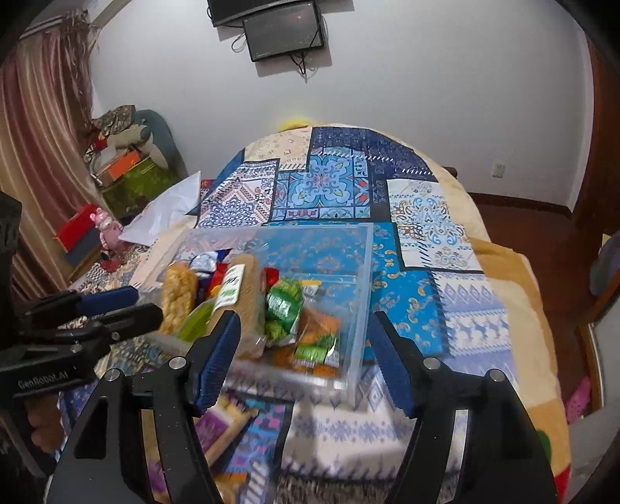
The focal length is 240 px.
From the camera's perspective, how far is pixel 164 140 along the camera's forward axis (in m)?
1.278

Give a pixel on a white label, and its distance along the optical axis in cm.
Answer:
(230,287), 17.5 cm

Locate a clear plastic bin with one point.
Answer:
[358,309]

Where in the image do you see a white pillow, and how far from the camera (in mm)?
(167, 209), 842 mm

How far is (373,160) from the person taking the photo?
1.533 ft

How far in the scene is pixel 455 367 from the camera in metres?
0.166

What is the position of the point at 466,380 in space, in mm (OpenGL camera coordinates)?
(58, -44, -62)

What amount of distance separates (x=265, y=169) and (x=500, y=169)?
4.784 ft

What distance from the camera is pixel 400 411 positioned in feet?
0.524

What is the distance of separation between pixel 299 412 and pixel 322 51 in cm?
136.4

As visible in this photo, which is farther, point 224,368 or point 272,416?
point 272,416

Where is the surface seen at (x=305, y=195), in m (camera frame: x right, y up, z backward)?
(0.004, 0.122, -0.462)

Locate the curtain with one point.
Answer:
(48, 142)

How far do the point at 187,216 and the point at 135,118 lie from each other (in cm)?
147.8

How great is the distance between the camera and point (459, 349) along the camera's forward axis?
176 mm

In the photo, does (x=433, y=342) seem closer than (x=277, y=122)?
Yes

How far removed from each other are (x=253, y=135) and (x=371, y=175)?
1.116m

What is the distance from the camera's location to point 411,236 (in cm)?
31.3

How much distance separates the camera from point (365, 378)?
191mm

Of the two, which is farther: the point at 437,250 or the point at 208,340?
the point at 437,250

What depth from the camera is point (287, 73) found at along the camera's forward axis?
99.6 cm

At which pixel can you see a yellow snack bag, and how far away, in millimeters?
(178, 296), 207 millimeters
